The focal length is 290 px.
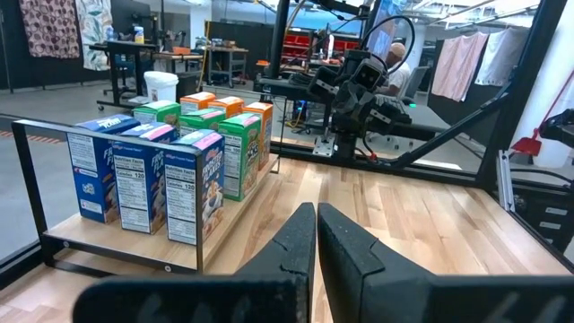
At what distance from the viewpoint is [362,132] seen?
746mm

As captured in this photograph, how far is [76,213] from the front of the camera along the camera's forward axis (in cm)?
37.2

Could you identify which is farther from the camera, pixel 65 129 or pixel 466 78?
pixel 466 78

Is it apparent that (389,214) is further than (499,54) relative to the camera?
No

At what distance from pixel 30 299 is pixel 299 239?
38.3 cm

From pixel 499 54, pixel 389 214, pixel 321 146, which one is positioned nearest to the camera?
pixel 389 214

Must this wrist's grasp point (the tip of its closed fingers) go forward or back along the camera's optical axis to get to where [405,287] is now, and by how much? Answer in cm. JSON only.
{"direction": "back", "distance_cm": 6.8}

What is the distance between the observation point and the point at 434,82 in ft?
19.70

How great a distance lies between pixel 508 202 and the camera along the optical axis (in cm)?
64.9

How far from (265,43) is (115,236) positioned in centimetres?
546.8

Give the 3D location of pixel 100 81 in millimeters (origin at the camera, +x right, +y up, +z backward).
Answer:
(-3716, 1628, -5641)

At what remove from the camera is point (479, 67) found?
191.75 inches

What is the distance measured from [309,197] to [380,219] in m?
0.14

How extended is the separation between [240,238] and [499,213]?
55.8 cm

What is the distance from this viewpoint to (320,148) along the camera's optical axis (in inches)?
32.58

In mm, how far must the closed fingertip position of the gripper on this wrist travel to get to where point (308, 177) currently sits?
580

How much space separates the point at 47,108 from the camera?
3912 millimetres

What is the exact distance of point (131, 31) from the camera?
12.698 ft

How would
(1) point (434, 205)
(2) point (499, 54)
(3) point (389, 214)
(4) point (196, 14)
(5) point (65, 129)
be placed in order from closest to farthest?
(5) point (65, 129)
(3) point (389, 214)
(1) point (434, 205)
(2) point (499, 54)
(4) point (196, 14)

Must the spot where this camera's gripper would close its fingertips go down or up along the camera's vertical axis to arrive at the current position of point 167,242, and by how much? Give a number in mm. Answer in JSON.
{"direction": "down", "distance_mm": 75}

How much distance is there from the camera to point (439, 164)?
832mm

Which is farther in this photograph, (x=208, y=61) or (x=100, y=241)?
(x=208, y=61)

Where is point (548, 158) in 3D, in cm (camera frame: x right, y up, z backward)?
(327.9, 7.4, -363.7)

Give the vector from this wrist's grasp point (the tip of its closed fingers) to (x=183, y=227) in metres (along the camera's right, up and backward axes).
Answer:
(-0.134, -0.055, -0.229)

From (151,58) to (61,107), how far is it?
1.40 metres

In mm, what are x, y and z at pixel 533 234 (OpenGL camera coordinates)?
(466, -135, -549)

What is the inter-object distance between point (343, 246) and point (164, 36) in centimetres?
511.2
